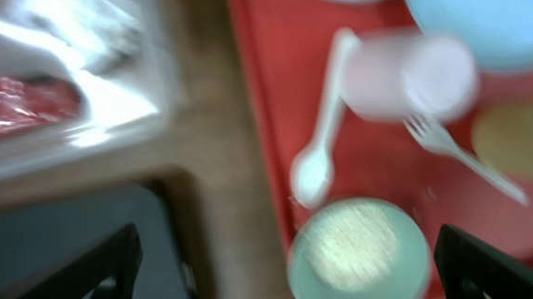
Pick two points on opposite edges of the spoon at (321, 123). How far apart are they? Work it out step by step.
Physical size ≈ 16.8 cm
Endpoints: (306, 207), (339, 30)
Size in pixels = √((339 − 306)² + (207 − 30)²) = 180 px
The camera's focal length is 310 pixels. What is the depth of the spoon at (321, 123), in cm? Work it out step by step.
Distance = focal length × physical size ÷ size in pixels = 310 × 16.8 ÷ 180 = 28.9 cm
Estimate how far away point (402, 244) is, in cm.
27.3
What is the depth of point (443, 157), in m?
0.299
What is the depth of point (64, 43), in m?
0.260
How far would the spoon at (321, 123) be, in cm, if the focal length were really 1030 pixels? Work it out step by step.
Distance = focal length × physical size ÷ size in pixels = 1030 × 16.8 ÷ 180 = 96.1 cm
